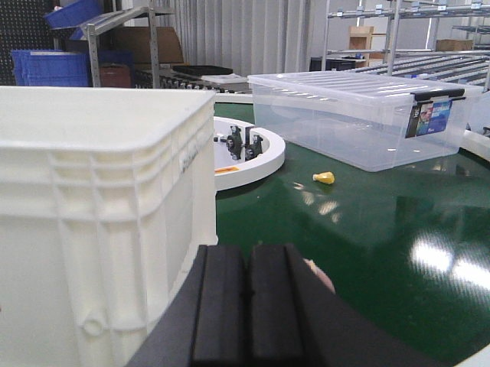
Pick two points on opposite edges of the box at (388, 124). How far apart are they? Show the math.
True span ≈ 61.3 cm
Edges: (254, 111), (463, 132)
Apparent span = √((463 − 254)² + (132 − 111)²) = 210 px
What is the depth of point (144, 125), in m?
0.525
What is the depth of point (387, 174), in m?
0.856
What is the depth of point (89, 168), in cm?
24.8
